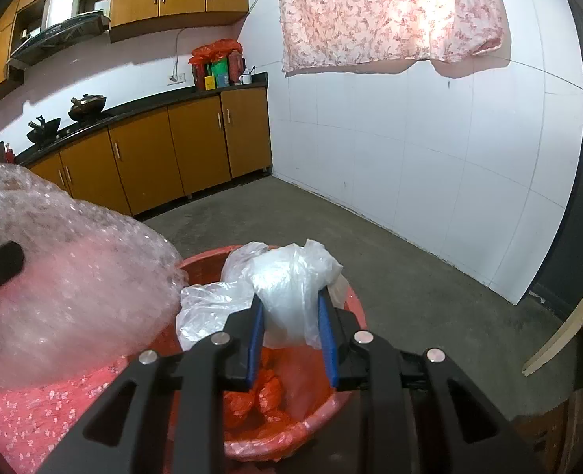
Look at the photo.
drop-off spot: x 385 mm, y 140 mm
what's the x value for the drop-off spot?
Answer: 385 mm
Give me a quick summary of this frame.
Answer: A dark gripper is holding a crumpled white plastic bag over a round red tub on a grey kitchen floor, with wooden cabinets and a white wall behind.
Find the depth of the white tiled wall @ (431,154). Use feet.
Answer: 2.8 feet.
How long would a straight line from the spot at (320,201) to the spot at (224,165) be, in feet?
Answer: 2.5 feet.
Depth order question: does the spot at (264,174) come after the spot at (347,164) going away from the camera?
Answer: Yes.
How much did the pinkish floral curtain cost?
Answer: Can't tell the curtain's price from a photo.
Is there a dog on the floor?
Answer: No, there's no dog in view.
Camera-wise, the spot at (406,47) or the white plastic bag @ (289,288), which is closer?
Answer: The white plastic bag @ (289,288).
